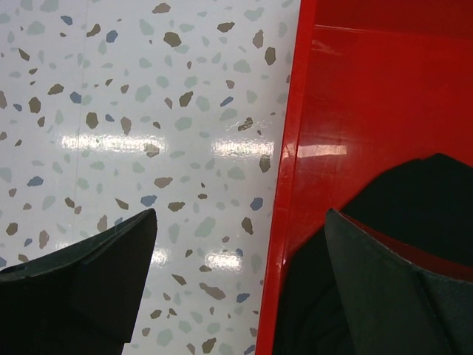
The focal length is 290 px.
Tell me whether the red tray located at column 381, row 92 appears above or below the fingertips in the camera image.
In the camera image, the red tray located at column 381, row 92 is above the fingertips.

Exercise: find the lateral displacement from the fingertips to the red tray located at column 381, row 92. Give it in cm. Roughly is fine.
Close to 15cm to the right.

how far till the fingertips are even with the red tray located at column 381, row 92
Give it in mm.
Approx. 193mm.

